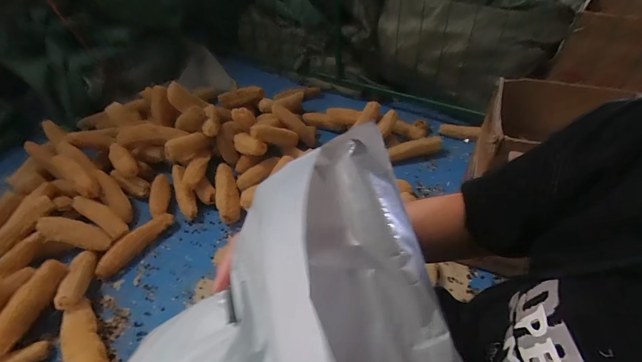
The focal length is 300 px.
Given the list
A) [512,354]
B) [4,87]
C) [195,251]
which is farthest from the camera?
[4,87]

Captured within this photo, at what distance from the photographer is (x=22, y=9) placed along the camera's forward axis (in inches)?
56.62

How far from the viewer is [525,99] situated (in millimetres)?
941

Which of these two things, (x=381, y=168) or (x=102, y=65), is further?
(x=102, y=65)

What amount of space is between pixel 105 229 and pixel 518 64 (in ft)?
5.233

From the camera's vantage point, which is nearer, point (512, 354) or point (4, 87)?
point (512, 354)

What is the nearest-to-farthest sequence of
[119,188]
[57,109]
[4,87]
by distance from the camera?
[119,188], [4,87], [57,109]

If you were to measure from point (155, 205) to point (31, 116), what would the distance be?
43.61 inches

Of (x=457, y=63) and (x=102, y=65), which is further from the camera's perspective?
(x=102, y=65)

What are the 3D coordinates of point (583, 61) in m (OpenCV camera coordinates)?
(0.832, -0.380, 0.968)

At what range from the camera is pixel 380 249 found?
0.203 meters

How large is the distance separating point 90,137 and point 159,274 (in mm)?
700

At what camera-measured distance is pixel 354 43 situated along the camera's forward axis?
149.7cm

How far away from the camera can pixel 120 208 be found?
105.5 centimetres

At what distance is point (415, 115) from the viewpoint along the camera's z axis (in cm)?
145.4

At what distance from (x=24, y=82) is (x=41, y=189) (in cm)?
86.9

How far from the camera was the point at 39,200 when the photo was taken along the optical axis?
1.010 meters

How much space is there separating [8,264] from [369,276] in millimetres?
1153

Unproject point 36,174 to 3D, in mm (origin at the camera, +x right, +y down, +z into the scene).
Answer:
(-1057, -25, 1132)

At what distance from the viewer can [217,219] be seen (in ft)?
3.528

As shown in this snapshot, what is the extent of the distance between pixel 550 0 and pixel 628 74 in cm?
43.9

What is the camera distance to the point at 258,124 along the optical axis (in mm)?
1198

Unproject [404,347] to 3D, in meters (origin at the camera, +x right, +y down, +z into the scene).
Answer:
(0.051, 0.102, 0.188)
